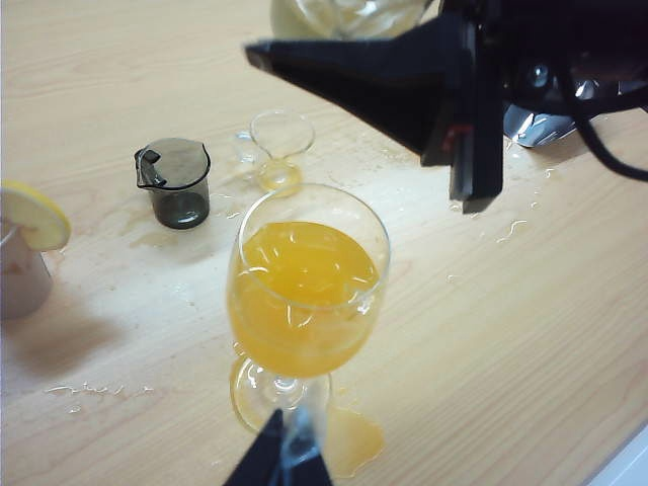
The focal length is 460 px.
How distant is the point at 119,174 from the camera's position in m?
0.446

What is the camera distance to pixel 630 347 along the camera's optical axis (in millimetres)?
423

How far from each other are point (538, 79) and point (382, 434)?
0.898 feet

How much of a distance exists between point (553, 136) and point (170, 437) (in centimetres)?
51.8

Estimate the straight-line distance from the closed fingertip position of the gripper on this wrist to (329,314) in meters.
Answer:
0.098

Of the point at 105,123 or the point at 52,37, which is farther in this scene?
the point at 52,37

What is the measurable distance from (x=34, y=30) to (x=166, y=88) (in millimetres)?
183

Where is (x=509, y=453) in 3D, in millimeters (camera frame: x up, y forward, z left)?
(-160, 354, -136)

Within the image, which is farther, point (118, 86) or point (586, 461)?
point (118, 86)

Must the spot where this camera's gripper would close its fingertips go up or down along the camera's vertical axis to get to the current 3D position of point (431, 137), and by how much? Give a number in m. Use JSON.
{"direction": "up", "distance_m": 0.080}

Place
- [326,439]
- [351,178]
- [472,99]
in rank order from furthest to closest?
[351,178], [326,439], [472,99]

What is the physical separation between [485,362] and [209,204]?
0.285 metres

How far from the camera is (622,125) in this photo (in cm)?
61.7

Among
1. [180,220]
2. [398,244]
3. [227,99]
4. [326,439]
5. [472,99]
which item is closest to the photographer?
[472,99]

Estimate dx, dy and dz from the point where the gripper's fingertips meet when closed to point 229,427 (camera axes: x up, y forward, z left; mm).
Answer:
(-95, 239, 65)

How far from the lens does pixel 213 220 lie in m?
0.433

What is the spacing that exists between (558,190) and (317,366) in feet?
1.389

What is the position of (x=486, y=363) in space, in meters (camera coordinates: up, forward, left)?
(-0.102, 0.392, -0.131)

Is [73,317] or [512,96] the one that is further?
[73,317]

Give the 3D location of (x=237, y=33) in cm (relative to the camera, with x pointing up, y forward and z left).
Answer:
(27.4, 60.2, 12.4)

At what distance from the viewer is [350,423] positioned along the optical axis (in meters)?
0.348

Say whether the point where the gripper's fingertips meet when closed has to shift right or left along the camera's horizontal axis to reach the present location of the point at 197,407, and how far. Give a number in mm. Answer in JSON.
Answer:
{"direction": "left", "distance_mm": 90}

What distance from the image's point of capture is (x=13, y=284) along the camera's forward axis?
320 mm

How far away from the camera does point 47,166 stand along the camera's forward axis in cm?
43.9

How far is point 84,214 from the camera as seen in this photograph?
416mm

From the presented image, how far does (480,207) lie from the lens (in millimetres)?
169

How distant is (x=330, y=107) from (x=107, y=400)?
0.385 meters
